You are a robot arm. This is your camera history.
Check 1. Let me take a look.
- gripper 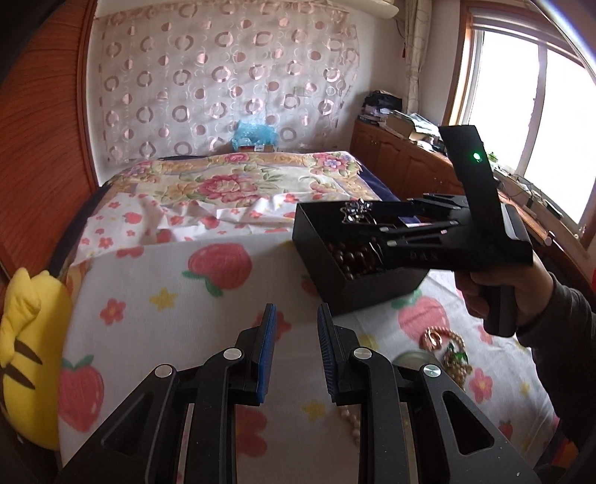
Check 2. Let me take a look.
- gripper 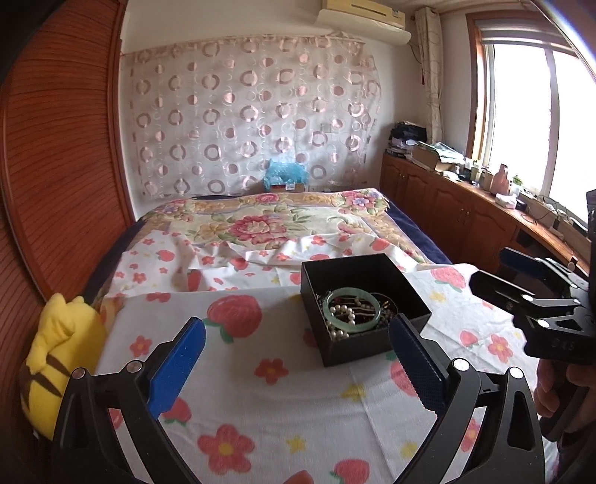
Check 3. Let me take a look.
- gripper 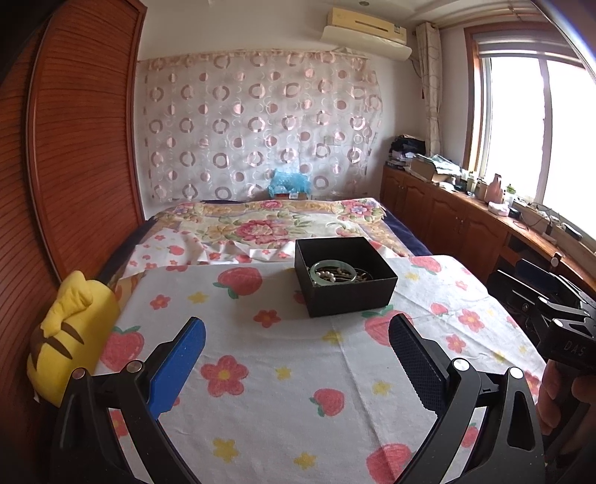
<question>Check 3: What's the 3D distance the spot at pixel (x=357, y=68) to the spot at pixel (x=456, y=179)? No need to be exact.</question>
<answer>138 cm.</answer>
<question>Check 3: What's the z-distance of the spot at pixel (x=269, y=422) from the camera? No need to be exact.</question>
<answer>18 cm.</answer>
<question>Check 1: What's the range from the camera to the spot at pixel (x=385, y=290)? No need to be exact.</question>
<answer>22 cm.</answer>
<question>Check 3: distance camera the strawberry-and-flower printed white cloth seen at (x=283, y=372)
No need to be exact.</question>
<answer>23 cm.</answer>
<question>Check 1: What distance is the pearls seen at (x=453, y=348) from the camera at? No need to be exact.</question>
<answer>20 cm.</answer>
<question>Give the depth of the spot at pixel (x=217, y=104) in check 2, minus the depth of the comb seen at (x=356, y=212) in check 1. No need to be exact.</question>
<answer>130 cm.</answer>
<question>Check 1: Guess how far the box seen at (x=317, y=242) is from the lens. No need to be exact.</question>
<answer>23 cm.</answer>
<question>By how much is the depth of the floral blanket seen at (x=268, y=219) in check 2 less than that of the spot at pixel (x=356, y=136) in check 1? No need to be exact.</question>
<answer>87 cm.</answer>
